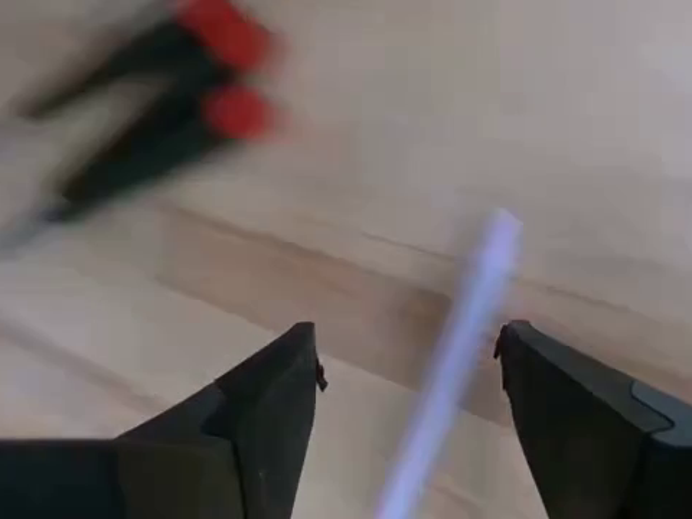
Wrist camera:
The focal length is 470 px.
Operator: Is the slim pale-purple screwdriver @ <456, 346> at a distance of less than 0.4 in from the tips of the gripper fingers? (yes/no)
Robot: no
